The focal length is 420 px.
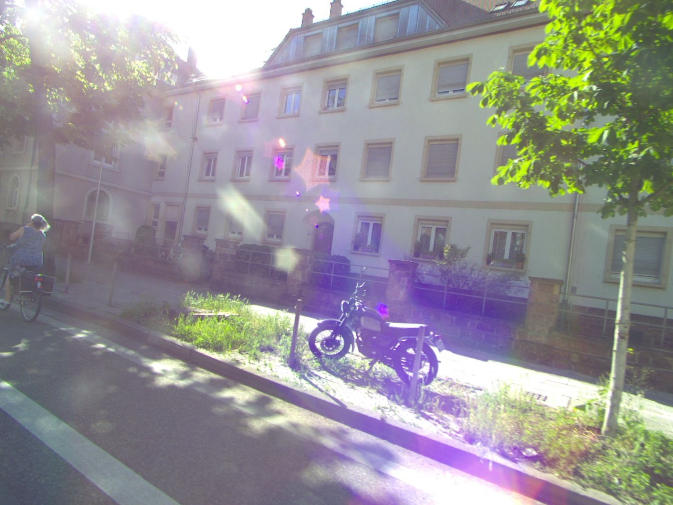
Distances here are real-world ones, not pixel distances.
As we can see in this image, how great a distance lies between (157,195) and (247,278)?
647 inches

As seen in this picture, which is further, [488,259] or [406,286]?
[488,259]

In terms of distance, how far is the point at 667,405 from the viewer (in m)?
6.15

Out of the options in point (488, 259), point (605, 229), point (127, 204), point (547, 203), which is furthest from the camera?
point (127, 204)

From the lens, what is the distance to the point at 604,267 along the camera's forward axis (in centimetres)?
1260

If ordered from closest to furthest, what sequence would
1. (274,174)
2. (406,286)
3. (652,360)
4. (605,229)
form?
1. (652,360)
2. (406,286)
3. (605,229)
4. (274,174)

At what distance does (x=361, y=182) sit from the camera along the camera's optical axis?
17629mm

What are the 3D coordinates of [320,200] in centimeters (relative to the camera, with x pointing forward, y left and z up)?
(1870, 71, 222)

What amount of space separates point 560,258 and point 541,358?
6521 millimetres

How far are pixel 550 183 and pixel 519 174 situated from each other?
1.72 feet

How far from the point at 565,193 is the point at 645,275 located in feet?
31.6

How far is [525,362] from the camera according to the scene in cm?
788

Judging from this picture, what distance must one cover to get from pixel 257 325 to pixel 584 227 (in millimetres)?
10948

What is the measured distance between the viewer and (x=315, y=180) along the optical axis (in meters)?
18.9

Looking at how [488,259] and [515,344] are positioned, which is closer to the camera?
[515,344]

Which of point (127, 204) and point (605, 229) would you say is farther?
point (127, 204)

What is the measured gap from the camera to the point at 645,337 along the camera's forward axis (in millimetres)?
11842

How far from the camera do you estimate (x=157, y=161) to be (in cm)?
2618

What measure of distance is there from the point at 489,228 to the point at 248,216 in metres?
11.9

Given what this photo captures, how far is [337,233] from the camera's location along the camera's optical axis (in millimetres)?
18053

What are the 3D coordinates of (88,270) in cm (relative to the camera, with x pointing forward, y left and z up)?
(1504, 904, -62)

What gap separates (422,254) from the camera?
15.9m

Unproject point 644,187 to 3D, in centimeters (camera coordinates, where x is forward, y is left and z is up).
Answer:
(417, -306, 62)
